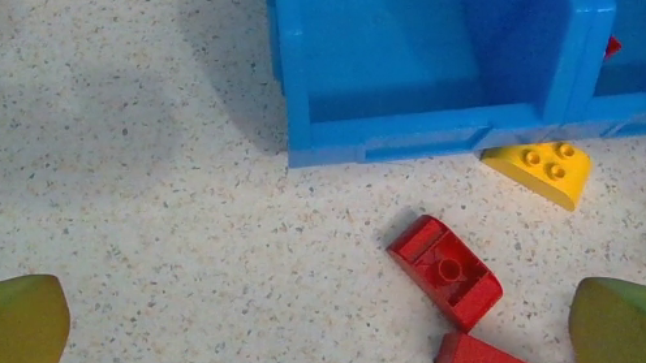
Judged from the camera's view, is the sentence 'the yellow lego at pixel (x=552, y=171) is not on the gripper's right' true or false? false
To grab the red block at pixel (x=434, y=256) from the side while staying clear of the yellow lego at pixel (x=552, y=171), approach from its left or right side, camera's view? left
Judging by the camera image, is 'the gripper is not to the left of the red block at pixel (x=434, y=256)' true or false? false
